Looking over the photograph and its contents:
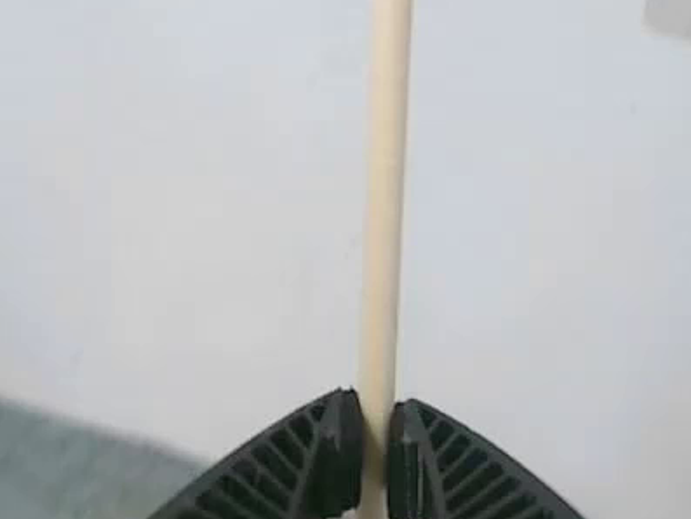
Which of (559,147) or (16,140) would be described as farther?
(16,140)

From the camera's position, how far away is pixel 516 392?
1.545 ft

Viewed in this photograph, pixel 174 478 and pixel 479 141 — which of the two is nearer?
pixel 479 141

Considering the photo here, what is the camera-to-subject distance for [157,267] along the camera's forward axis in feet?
1.75

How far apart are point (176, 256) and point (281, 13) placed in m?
0.17

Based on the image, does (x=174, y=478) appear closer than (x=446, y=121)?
No

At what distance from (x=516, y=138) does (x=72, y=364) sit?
0.37m

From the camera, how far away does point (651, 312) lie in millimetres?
421

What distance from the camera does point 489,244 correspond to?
441 millimetres

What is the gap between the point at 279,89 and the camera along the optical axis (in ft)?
1.49

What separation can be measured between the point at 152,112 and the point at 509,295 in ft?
0.79

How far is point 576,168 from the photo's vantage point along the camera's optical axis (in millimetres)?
407

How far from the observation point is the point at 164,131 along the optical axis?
1.611 feet

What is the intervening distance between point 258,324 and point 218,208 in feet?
0.27

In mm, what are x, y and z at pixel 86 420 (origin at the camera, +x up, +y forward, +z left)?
(-117, 599, 187)

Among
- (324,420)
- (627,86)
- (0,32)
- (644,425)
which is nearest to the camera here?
(324,420)

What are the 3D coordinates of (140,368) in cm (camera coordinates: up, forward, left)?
(-7.6, 57.1, 14.2)

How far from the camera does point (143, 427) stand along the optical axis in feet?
1.94

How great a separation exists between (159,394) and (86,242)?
117 mm

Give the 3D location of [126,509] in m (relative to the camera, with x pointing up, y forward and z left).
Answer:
(-0.159, 0.521, 0.138)

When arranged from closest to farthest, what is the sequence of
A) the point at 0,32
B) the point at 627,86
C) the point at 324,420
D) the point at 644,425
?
the point at 324,420 → the point at 627,86 → the point at 644,425 → the point at 0,32

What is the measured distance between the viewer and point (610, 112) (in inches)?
15.40

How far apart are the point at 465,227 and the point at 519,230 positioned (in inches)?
1.22
